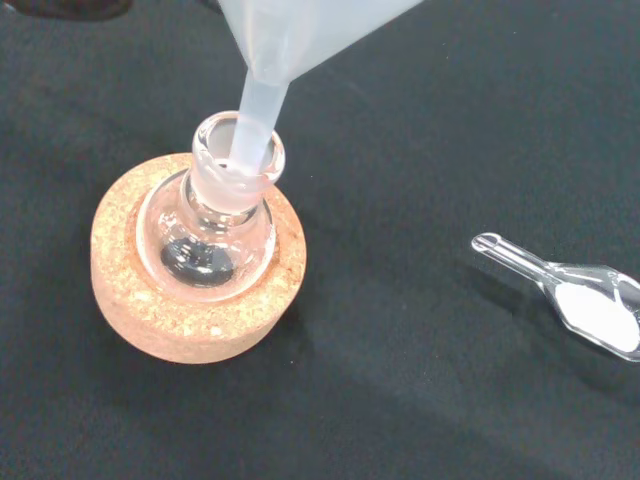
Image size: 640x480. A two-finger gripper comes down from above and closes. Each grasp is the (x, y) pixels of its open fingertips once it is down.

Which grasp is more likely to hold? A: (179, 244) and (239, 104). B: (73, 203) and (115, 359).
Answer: A

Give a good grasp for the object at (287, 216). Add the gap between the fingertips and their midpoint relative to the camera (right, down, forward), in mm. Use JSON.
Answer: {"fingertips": [[147, 154], [299, 212]], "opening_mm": 50, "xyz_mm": [-30, -18, 191]}

